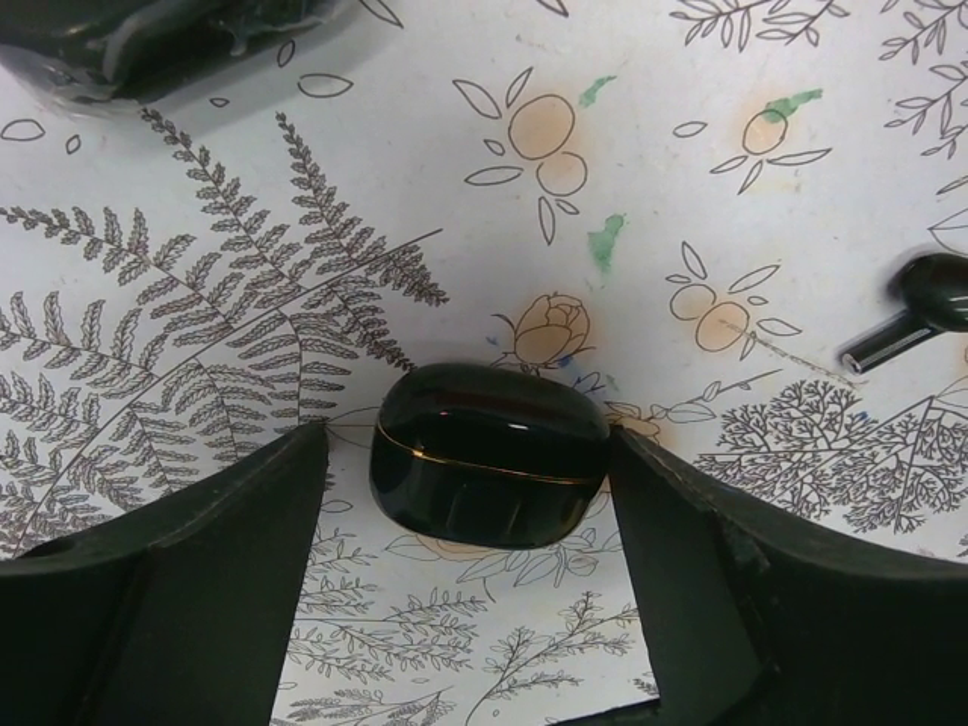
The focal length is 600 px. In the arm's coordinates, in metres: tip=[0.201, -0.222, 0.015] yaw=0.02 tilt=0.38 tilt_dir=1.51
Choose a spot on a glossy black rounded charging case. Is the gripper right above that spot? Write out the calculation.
Glossy black rounded charging case: pixel (490, 478)
Where the gripper would land: (466, 440)
Offset right in the picture ~ 0.005 m
Offset up in the picture ~ 0.007 m (as if seen from straight overhead; perspective puts the point's pixel below the landing spot)
Picture right, in the arm's axes = (cos(yaw), sin(yaw)) = (cos(0.02), sin(0.02)) = (1.000, 0.020)
Picture up, in the arm's axes = (-sin(yaw), cos(yaw)) = (-0.020, 1.000)
Move = offset right * picture right + offset up * picture up = 0.005 * (1.000, 0.020) + 0.007 * (-0.020, 1.000) = (0.005, 0.007) m
Goal = tip + move = (0.201, -0.222) + (0.005, 0.007) = (0.206, -0.215) m
Length of the move = sqrt(0.005**2 + 0.007**2) = 0.009 m
Lined up (within 0.02 m)? 0.009 < 0.02, so yes
